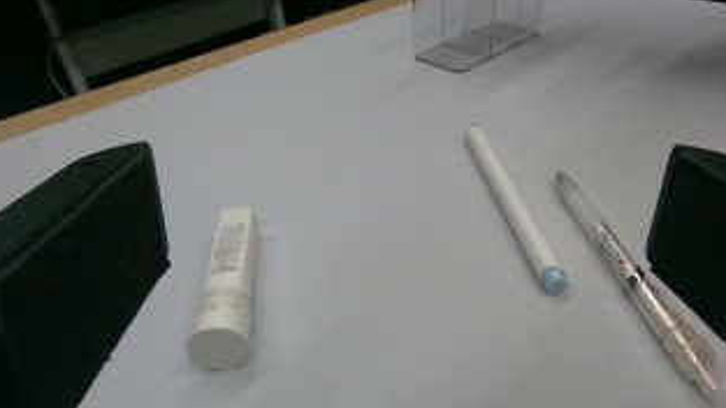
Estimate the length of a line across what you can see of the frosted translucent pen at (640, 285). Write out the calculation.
True size ≈ 14.0 cm
Edge pixels: (557, 175), (723, 396)
Size in pixels = √((723 - 557)² + (396 - 175)²) = 276 px
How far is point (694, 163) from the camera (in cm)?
7.8
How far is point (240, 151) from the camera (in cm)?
37.0
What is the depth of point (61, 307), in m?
0.06
